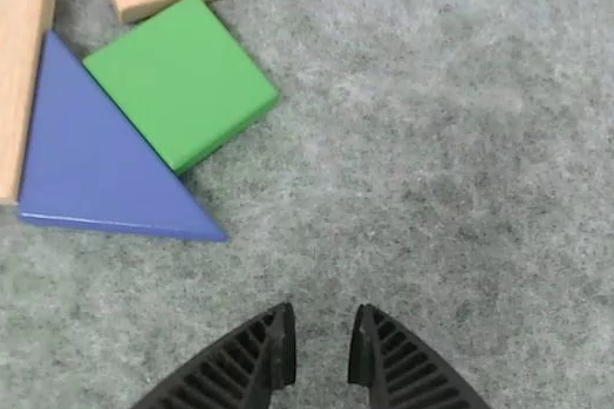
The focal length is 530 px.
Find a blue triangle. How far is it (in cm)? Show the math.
Location: (96, 166)
Endpoints: (34, 223), (139, 134)
Size in pixels = sqrt((139 - 34)**2 + (223 - 134)**2) = 138 px
True size ~ 3.2 cm
Depth = focal length * true size / size in pixels = 530 * 3.2 / 138 = 12.3 cm
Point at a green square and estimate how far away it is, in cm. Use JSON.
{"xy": [178, 77], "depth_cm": 13.7}
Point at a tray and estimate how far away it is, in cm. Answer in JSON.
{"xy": [22, 60], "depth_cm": 13.2}
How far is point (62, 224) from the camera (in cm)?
12.7
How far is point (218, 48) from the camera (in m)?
0.140
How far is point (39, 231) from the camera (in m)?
0.134
